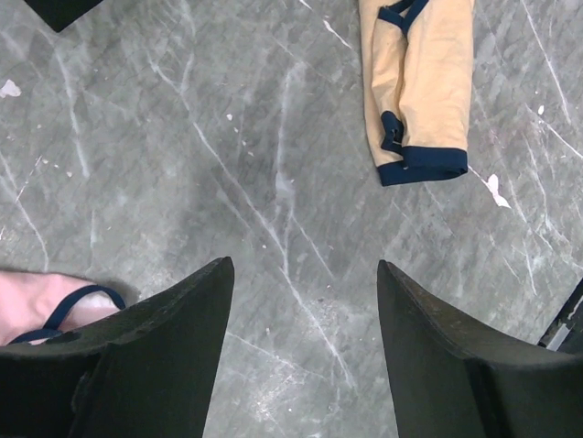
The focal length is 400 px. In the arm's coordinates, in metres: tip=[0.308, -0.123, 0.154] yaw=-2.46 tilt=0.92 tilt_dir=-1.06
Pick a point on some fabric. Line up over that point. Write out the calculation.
Fabric: pixel (416, 31)
Spot straight below the gripper: (269, 248)
Gap right in the image ≈ 0.106 m
Gap up in the image ≈ 0.160 m
Image right, in the arm's axes = (cos(yaw), sin(yaw)) = (cos(-2.46), sin(-2.46)) = (-0.777, -0.630)
Image up, in the arm's axes = (-sin(yaw), cos(yaw)) = (0.630, -0.777)
Move = gap right × image right + gap up × image up = 0.106 × (-0.777, -0.630) + 0.160 × (0.630, -0.777) = (0.018, -0.191) m
New position = tip + move = (0.308, -0.123) + (0.018, -0.191) = (0.326, -0.314) m
Length of the move = √(0.018² + (-0.191)²) = 0.192 m
Lined up to begin with (within 0.02 m)? 0.192 ≥ 0.02, so no
